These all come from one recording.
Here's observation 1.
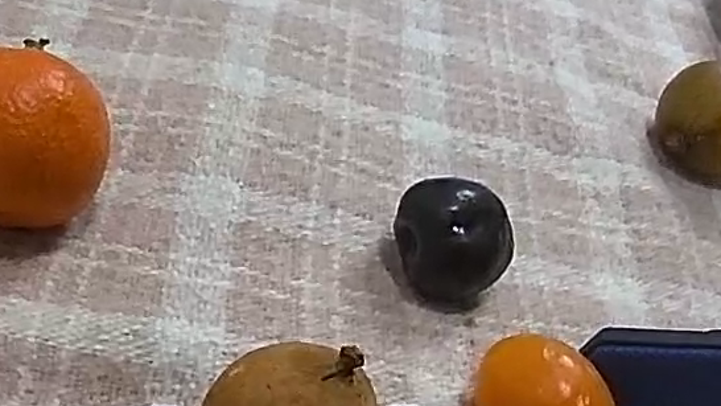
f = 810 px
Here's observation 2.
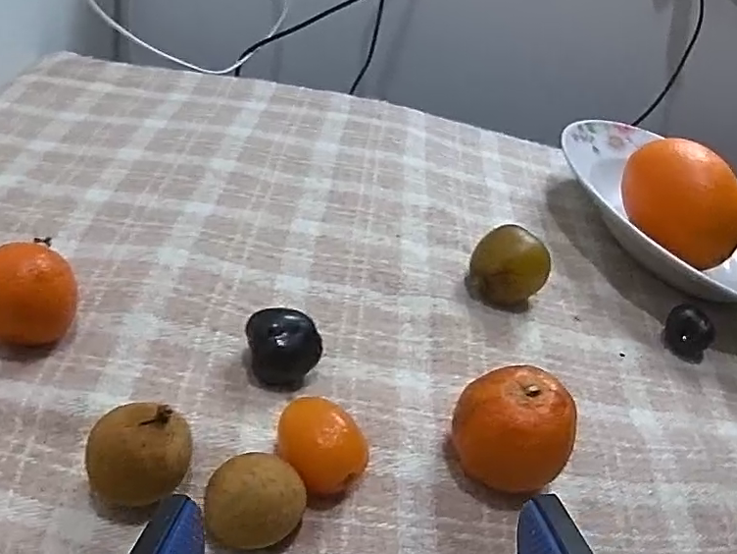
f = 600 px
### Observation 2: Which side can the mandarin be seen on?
Right

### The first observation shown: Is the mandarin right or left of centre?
Left

